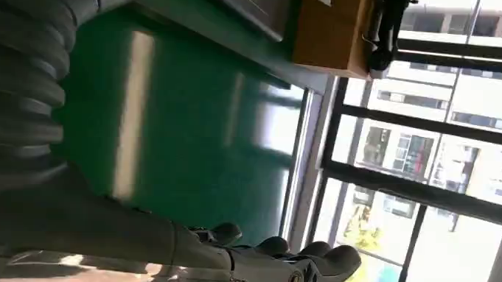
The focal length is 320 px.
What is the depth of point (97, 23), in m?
0.327
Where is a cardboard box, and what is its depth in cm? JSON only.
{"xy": [332, 49], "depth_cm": 60.8}
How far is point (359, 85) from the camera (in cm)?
299.7
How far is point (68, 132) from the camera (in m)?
0.333
